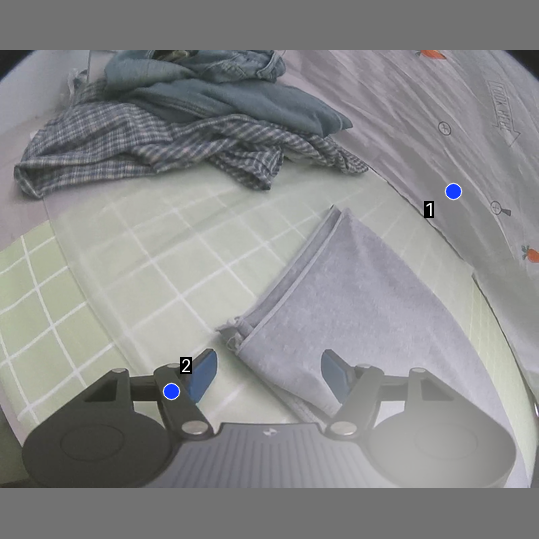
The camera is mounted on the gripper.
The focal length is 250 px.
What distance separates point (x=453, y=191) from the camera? 378 mm or so.
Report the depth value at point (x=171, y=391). About 77 mm from the camera.
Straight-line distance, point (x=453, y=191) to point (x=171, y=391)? Around 560 mm, point to point.
